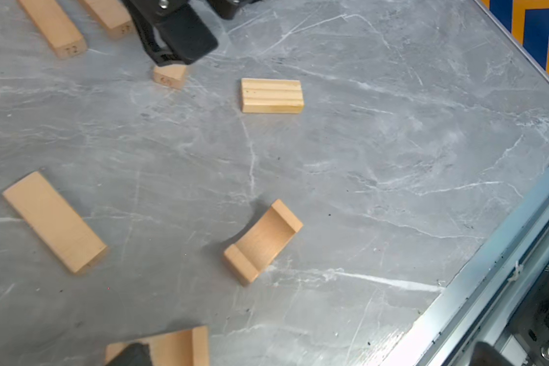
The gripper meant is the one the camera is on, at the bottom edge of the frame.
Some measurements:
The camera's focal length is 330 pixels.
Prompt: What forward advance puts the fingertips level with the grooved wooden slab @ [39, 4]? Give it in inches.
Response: Approximately 10.3 inches.

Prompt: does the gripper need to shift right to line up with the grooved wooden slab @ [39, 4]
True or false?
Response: False.

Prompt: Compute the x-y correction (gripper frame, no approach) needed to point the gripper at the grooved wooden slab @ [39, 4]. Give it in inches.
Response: Left by 9.2 inches / up by 3.2 inches.

